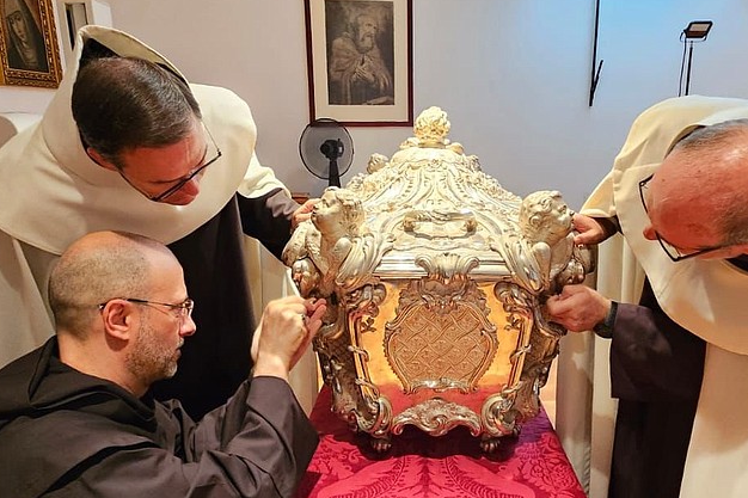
From the lens, the eyeglasses at (181,180) is about 1.01 m away.
The small framed portrait at (359,50) sits 3.07 m from the camera.
The actual distance between the eyeglasses at (181,180) and the small framed portrait at (359,50) is close to 2.22 m.
